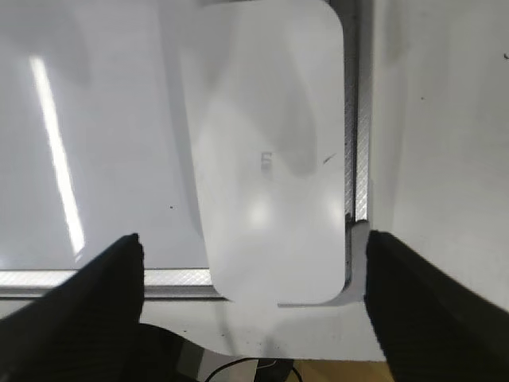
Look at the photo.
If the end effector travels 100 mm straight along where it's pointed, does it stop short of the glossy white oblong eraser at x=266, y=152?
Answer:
no
